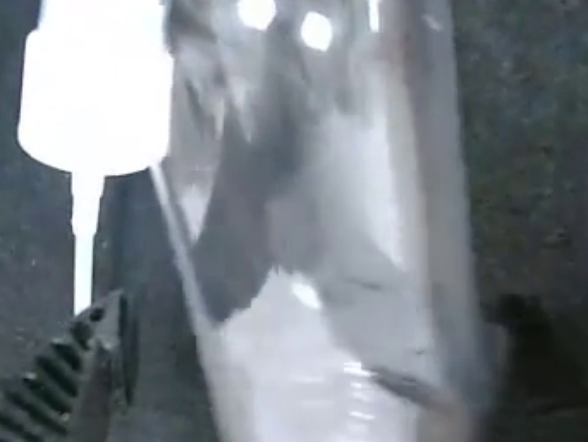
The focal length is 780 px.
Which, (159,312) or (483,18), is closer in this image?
(483,18)

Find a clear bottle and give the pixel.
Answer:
(320,190)

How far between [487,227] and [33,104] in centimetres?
7.7

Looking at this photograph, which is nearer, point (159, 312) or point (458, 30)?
point (458, 30)

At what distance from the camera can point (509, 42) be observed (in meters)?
0.118

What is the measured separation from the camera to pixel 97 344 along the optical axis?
110 millimetres

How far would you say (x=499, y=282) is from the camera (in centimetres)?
14.0

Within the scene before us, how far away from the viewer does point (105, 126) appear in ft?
0.382

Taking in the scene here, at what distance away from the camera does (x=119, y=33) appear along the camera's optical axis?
111 millimetres

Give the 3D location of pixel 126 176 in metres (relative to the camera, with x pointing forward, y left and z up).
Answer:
(0.143, 0.031, 0.008)

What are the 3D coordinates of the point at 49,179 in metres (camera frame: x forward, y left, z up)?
(0.145, 0.047, 0.008)

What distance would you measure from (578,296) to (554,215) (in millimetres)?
17

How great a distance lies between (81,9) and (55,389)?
5.3 cm

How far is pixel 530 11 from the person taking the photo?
0.115 meters

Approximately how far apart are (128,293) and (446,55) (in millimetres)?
79

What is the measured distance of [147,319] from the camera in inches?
6.31

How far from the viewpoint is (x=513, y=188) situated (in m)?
0.131
